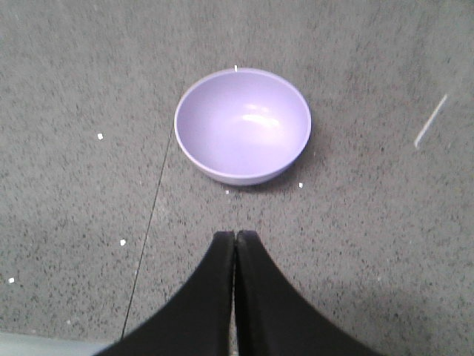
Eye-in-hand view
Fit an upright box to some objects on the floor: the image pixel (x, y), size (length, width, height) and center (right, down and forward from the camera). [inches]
purple bowl: [241, 126]; [5.1, 5.0, 2.3]; [0.2, -1.8, 15.1] in

